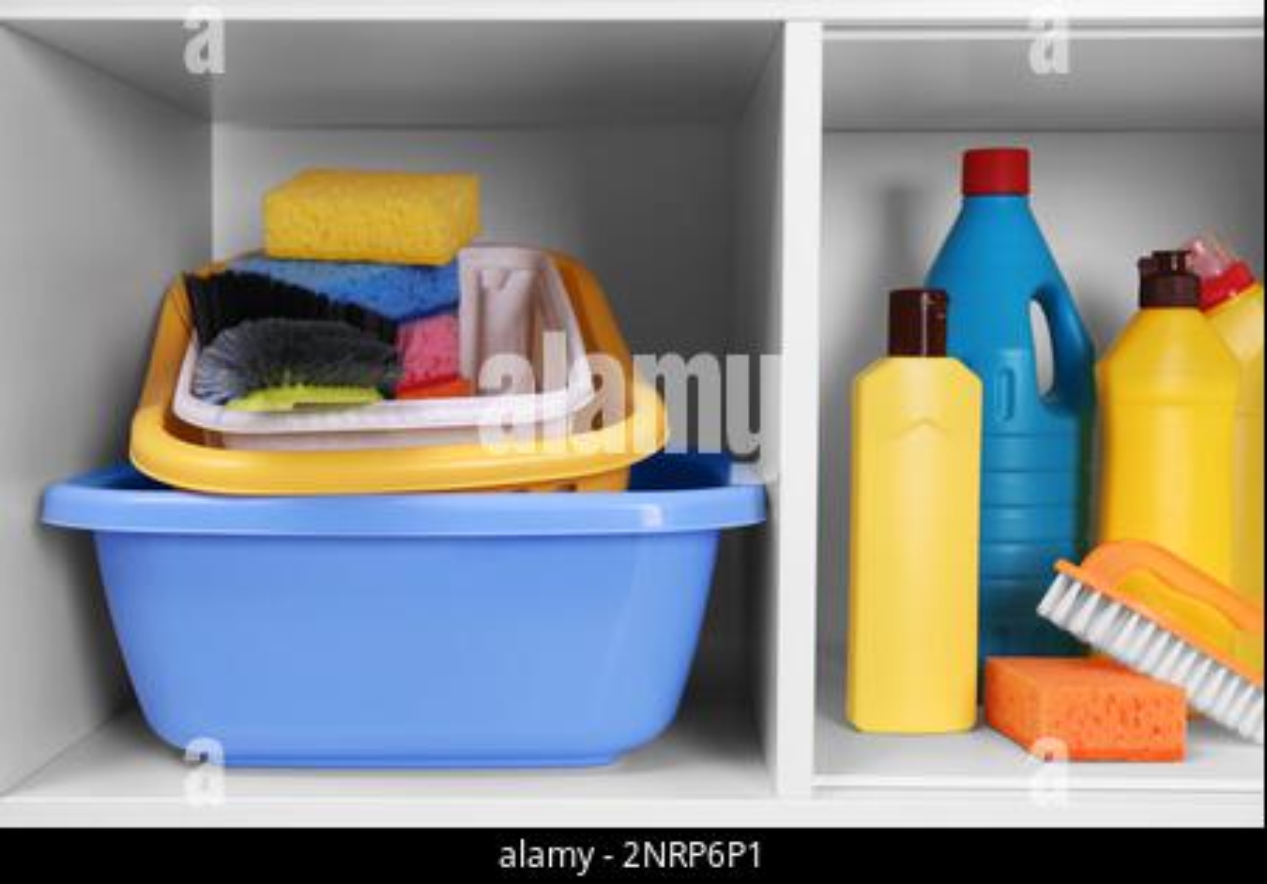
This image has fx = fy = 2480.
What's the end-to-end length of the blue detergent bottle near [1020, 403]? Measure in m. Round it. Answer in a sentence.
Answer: It comes to about 0.3 m.
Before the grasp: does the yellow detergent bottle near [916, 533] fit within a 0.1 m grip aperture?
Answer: yes
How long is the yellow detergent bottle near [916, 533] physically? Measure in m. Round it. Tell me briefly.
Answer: Roughly 0.2 m at its longest.
